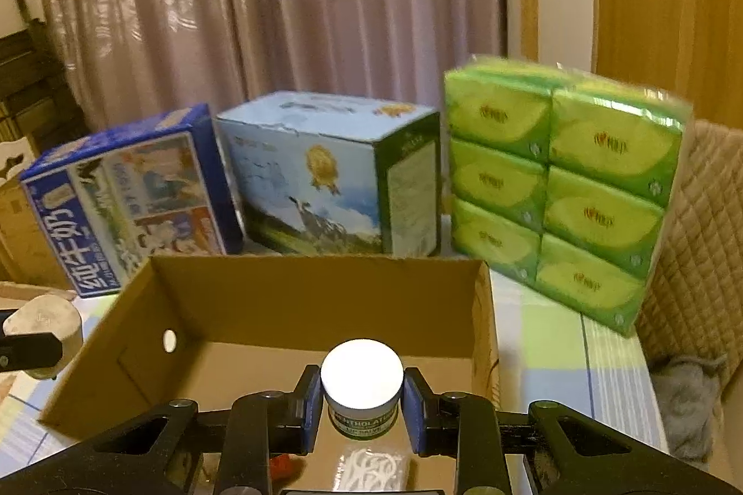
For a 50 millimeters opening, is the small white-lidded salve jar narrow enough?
yes
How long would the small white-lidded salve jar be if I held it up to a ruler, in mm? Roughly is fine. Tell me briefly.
35 millimeters.
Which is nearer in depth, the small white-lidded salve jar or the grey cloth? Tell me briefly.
The small white-lidded salve jar is closest.
